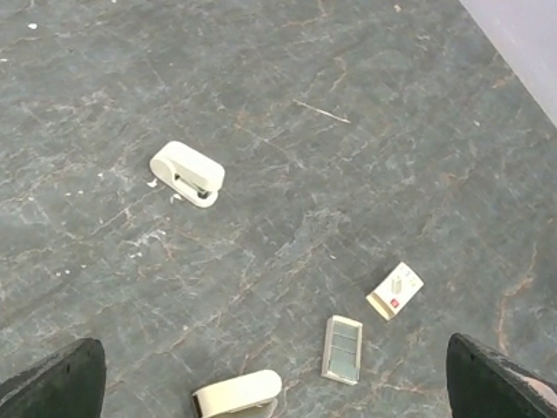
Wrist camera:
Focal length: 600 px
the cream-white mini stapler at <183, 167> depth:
52.2 centimeters
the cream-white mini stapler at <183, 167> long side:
6.4 centimeters
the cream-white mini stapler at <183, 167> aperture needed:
4.3 centimeters
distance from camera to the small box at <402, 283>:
57.6 centimeters
